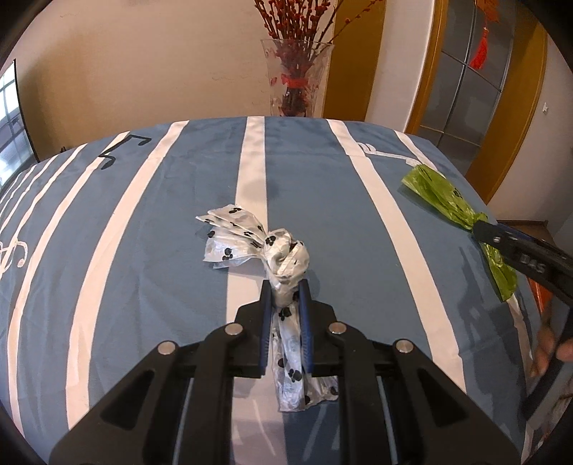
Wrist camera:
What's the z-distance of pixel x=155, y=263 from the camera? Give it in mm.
142

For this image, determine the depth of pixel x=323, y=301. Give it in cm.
13.4

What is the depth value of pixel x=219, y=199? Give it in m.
0.189

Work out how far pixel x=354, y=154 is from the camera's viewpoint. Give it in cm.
26.1

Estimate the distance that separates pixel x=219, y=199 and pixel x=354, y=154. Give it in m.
0.180

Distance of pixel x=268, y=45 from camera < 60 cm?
yes

